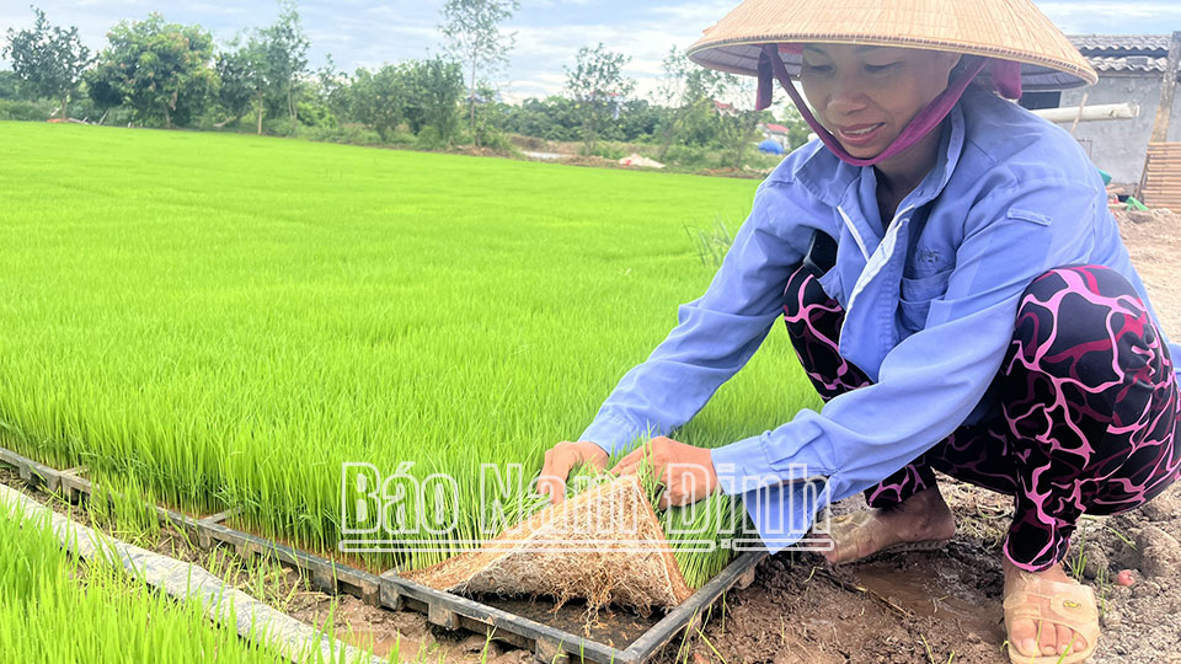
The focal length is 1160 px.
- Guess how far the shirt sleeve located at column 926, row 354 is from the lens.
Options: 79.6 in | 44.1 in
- 44.1 in
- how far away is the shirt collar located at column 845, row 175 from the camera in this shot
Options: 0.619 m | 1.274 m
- 1.274 m
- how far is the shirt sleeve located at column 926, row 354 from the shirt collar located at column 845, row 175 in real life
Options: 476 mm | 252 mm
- 252 mm
